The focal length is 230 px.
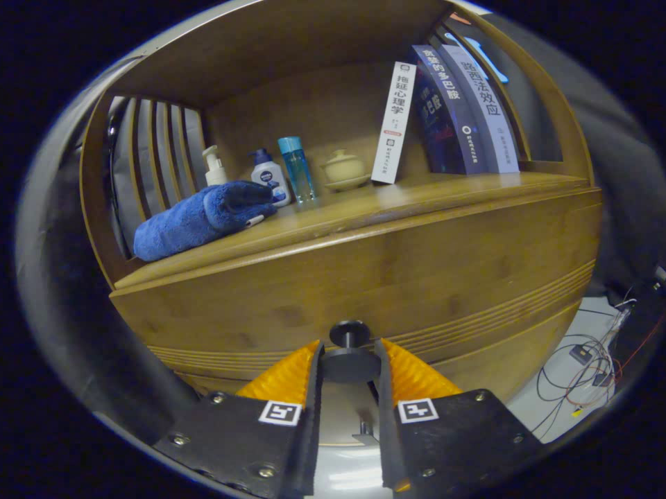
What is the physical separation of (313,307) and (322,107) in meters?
0.48

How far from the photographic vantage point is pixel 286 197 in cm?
41.9

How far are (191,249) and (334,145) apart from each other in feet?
1.22

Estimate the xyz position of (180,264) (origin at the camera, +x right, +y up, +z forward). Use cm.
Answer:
(-13.1, -1.3, 16.2)

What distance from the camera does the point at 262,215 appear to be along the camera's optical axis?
0.868 ft

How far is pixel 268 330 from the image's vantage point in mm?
145

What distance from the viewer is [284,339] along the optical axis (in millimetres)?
146

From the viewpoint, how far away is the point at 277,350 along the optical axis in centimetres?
15.1

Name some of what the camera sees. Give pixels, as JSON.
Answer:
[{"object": "black drawer knob", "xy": [349, 350]}]

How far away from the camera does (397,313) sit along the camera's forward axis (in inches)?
5.25

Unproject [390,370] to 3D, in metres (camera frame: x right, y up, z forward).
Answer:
(0.027, -0.068, 0.093)

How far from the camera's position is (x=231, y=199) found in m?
0.22

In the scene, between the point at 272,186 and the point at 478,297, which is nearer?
the point at 478,297

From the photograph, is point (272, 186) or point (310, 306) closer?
point (310, 306)

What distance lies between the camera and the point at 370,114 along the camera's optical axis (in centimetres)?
40.8

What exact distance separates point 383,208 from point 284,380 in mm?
120

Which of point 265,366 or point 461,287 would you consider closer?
point 461,287

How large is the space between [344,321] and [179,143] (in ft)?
1.56
